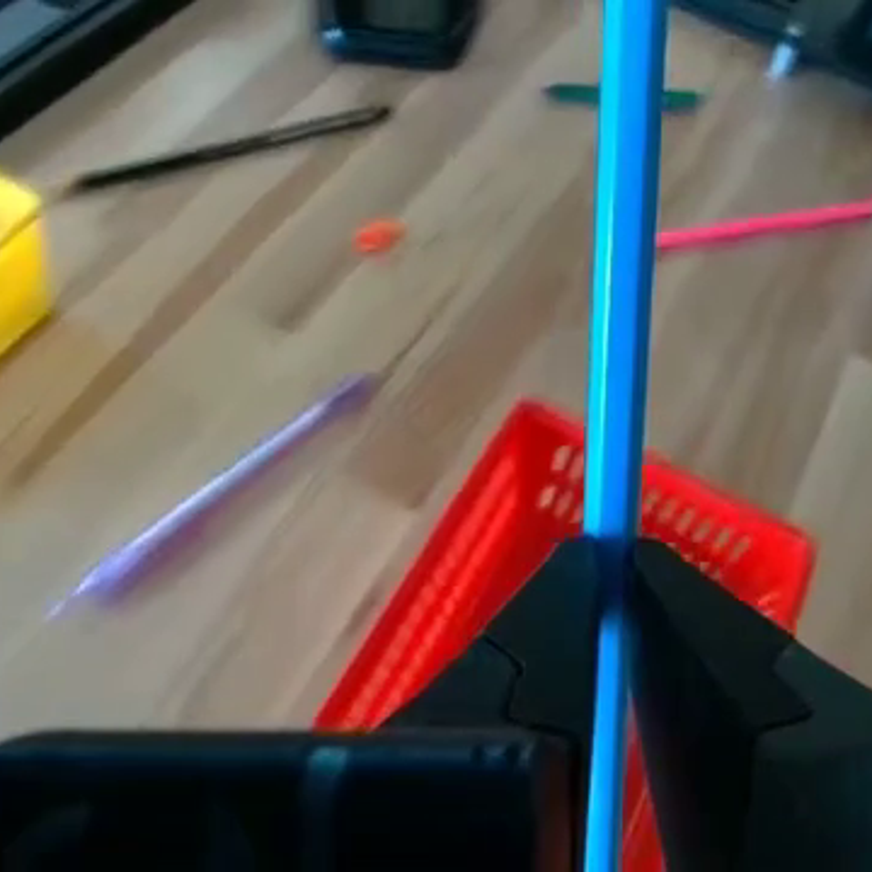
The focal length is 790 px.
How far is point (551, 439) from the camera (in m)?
0.275
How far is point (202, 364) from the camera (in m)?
0.328
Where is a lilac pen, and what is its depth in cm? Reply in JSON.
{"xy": [122, 568], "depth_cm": 28.2}
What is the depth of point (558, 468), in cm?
28.9
